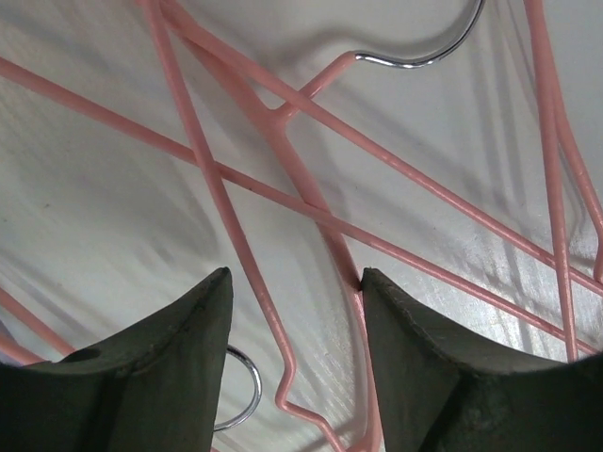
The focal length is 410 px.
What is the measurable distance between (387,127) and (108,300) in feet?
0.409

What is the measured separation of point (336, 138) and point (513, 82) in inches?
2.49

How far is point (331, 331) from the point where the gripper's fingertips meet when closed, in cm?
4.2

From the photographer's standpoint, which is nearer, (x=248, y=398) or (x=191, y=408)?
(x=191, y=408)

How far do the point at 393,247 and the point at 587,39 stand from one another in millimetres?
96

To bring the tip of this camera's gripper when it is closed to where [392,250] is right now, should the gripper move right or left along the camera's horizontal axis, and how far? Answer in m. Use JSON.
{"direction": "right", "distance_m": 0.038}

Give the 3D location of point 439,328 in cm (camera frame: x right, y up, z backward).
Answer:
(3.1, -2.3, -9.0)

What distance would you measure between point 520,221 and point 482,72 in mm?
63

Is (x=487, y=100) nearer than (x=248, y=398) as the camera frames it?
Yes

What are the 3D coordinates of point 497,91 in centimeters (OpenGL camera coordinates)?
(6.7, 4.6, -13.9)

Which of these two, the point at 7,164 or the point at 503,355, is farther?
the point at 7,164

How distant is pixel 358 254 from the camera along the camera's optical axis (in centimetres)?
16.1

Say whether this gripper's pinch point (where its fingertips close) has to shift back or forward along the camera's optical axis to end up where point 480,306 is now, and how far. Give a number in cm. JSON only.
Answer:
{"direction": "forward", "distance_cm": 3.0}

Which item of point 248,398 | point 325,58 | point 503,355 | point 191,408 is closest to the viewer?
point 503,355

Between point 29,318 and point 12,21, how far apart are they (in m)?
0.107

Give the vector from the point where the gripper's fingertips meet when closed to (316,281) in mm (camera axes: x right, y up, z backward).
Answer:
(8, -4, -15)

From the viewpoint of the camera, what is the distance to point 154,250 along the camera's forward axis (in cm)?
15.1

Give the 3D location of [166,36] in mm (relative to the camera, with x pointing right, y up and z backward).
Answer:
(-40, 57, -121)

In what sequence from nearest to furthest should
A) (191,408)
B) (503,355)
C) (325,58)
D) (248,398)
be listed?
(503,355)
(191,408)
(325,58)
(248,398)

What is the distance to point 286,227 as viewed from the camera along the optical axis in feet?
0.500

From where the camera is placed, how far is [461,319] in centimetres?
18.1

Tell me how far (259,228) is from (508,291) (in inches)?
4.45

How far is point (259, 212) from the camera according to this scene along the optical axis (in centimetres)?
14.9

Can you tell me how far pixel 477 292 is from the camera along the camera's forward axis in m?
0.174

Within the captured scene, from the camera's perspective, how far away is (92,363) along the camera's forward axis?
6.4 cm

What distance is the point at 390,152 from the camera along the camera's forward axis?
14.4 cm

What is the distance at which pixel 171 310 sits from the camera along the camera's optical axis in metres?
0.102
